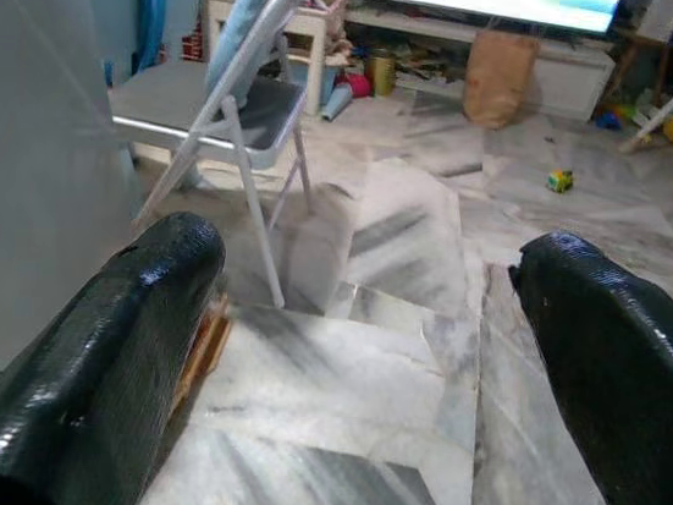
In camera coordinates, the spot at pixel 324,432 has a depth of 94.0 cm.
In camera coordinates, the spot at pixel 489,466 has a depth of 92.8 cm.
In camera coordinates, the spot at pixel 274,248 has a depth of 131.7 cm.
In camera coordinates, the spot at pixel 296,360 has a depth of 105.2 cm.
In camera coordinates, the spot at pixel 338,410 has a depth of 97.5 cm.
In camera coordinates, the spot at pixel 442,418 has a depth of 98.7 cm.
